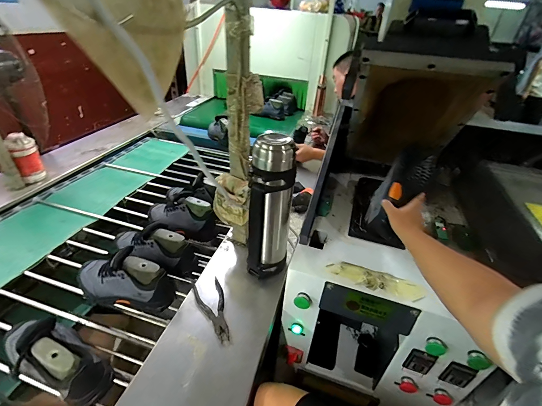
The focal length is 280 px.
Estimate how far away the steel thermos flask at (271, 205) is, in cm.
72.3
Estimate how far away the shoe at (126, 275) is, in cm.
76.5
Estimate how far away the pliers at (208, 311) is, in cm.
71.6
